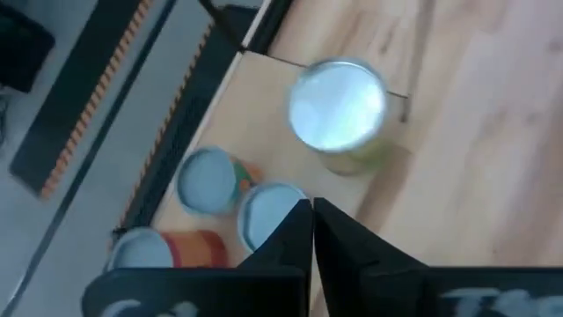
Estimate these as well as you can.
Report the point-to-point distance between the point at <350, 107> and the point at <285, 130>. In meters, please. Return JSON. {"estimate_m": 0.126}
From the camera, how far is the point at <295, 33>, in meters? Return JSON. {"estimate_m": 0.369}
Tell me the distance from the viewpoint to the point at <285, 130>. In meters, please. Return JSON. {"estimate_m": 0.297}
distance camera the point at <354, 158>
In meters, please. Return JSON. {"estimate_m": 0.204}
